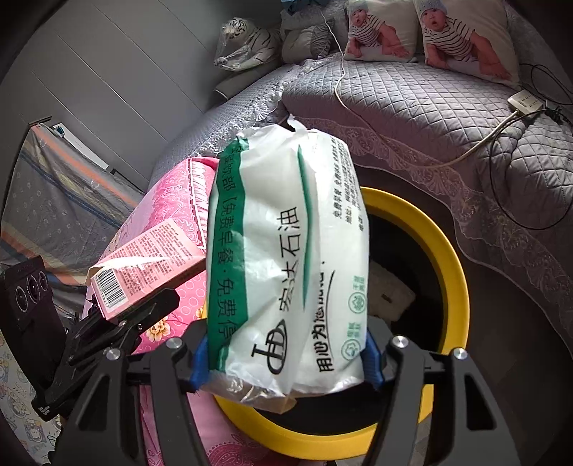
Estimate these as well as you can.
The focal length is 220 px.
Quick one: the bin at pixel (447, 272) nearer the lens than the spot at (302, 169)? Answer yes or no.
No.
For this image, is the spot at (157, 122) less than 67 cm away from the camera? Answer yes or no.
No.
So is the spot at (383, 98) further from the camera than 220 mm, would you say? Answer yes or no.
Yes.
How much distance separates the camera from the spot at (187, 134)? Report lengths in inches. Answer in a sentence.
The distance between the lens and the spot at (187, 134) is 55.2 in.
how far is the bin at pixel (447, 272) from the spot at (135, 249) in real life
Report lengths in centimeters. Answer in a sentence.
Measured point to point, the spot at (135, 249) and the bin at pixel (447, 272) are 25.4 cm apart.
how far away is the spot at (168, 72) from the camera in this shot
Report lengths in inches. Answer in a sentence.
The estimated depth of the spot at (168, 72) from the camera is 47.8 in.
